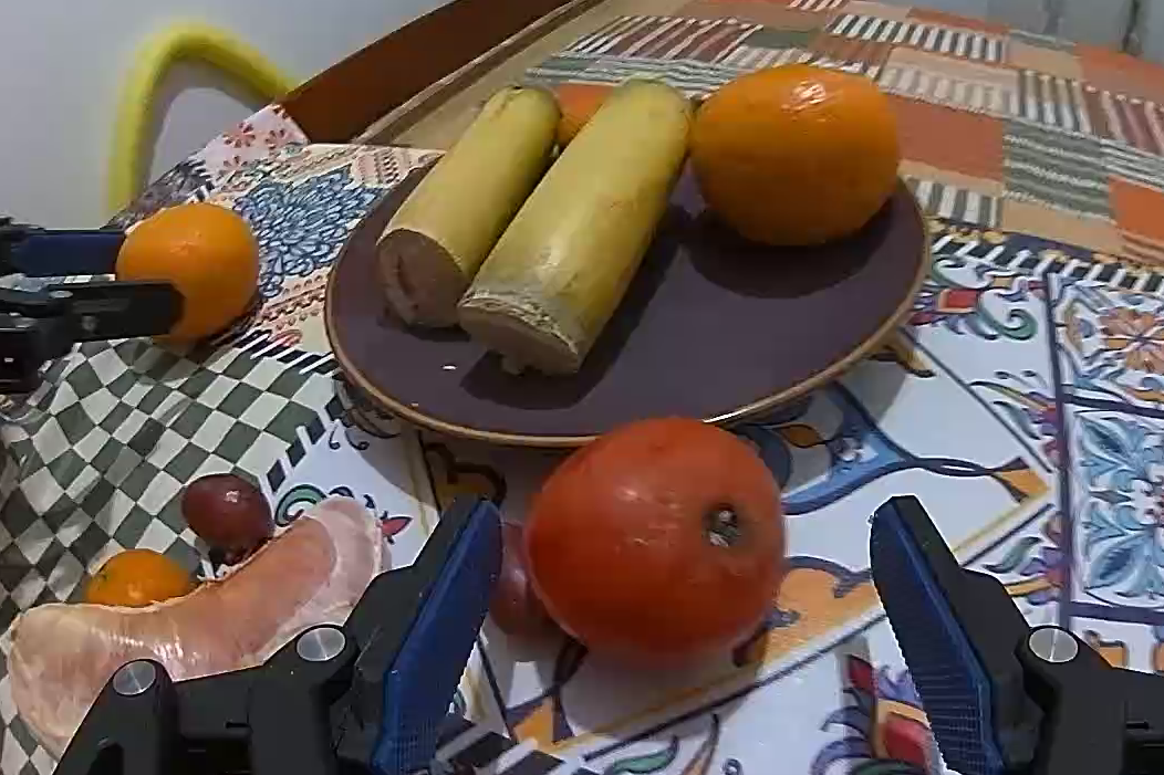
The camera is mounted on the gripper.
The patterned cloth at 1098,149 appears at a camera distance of 0.679 meters.
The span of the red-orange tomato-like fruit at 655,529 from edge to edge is 0.045 meters.
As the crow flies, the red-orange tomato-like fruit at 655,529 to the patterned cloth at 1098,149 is 0.802 meters.
